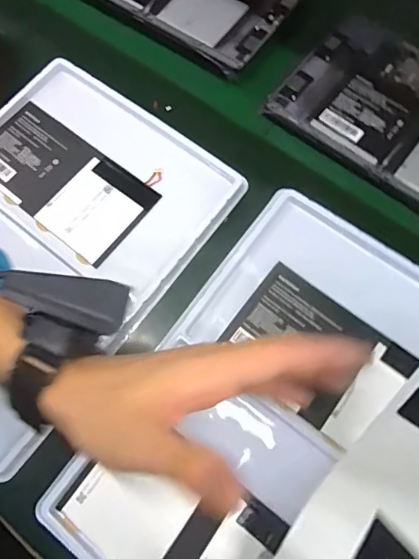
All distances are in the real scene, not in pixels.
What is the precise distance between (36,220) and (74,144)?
3.37 inches

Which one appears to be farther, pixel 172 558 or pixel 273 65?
pixel 273 65

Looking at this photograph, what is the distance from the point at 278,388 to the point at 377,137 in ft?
0.935

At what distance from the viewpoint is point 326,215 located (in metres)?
0.392

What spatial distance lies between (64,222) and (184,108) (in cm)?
17.0

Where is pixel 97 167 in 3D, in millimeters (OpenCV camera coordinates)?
(-107, -107, 416)

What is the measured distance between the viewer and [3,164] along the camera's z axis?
1.343 ft

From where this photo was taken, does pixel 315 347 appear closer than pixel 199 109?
Yes

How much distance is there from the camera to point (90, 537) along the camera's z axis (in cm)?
31.7

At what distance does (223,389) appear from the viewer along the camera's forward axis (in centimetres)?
22.4

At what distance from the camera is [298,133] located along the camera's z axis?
448 mm

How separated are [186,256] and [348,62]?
0.273 metres

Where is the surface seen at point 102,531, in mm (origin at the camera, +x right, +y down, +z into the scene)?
(-75, 174, 319)

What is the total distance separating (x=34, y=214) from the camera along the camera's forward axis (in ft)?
1.306

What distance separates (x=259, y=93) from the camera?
45.8cm

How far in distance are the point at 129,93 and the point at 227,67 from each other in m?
0.103

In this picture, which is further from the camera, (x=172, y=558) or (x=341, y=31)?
(x=341, y=31)

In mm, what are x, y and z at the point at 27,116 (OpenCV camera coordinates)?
(-182, -164, 426)

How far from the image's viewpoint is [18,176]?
409 millimetres

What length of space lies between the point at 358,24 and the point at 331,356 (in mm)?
411

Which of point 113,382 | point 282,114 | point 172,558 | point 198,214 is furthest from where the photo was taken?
point 282,114

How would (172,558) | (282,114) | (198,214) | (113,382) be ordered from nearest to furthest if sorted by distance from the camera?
(113,382), (172,558), (198,214), (282,114)

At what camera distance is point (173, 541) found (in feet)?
1.051
